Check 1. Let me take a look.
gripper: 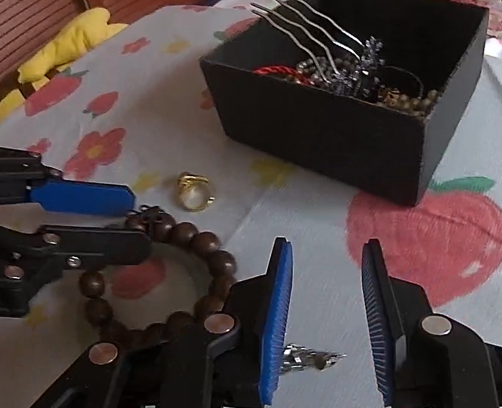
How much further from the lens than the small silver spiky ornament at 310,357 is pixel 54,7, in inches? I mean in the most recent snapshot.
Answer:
24.3 inches
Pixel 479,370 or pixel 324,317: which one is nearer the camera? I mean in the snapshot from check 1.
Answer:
pixel 479,370
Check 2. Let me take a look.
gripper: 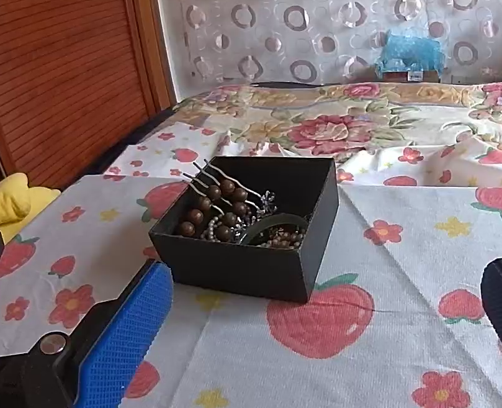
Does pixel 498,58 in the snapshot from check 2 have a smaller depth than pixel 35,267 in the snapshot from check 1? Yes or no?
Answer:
no
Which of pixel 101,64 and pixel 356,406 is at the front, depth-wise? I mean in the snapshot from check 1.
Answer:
pixel 356,406
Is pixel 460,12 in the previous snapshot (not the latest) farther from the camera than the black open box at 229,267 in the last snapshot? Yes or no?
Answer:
no
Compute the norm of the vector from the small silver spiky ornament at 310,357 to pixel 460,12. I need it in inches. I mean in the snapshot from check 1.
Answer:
8.3 inches
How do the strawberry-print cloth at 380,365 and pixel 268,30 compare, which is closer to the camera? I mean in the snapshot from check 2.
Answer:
the strawberry-print cloth at 380,365
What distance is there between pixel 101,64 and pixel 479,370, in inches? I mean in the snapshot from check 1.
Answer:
16.3 inches
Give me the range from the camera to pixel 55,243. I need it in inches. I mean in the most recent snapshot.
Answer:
16.5 inches
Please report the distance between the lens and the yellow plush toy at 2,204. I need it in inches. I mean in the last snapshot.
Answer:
24.9 inches
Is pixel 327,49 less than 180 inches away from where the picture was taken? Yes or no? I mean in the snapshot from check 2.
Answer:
yes
